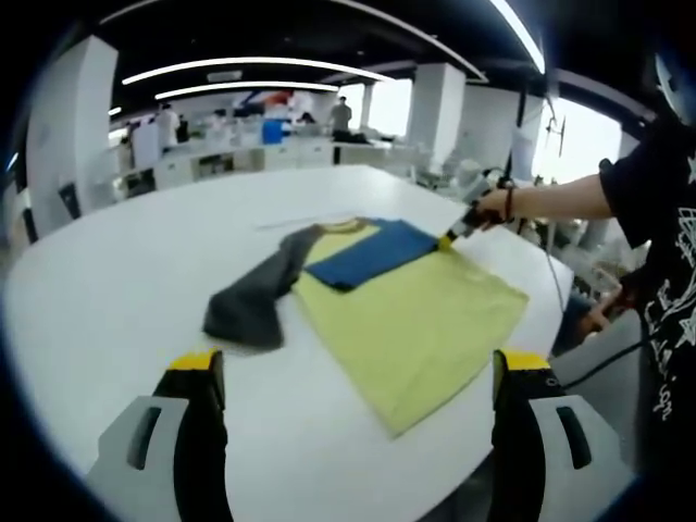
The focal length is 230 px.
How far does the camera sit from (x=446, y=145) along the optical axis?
401.2cm

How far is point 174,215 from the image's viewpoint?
526mm

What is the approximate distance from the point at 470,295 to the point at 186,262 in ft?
1.751

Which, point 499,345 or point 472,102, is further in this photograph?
point 472,102

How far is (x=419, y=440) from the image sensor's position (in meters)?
0.167

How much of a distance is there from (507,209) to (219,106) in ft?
23.308

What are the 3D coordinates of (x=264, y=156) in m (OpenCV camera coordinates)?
(-0.941, -1.013, 2.085)

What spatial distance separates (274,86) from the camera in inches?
197.76

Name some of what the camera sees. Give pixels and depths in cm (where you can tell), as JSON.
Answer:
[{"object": "yellow long-sleeved shirt", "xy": [419, 326], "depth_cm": 30.3}, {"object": "round white worktop", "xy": [98, 315]}]

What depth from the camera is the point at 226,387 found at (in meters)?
0.190

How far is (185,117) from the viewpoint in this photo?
4.126m

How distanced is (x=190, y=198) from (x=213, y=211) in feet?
0.697

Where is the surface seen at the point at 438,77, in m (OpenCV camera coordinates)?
(1.567, -3.377, 3.239)

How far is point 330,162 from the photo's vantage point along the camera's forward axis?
8.384 ft

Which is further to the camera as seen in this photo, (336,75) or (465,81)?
(336,75)

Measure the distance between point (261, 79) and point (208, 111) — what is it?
1.719 m

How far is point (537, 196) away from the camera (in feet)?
1.016

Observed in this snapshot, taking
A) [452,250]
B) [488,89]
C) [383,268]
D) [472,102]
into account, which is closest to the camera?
[383,268]
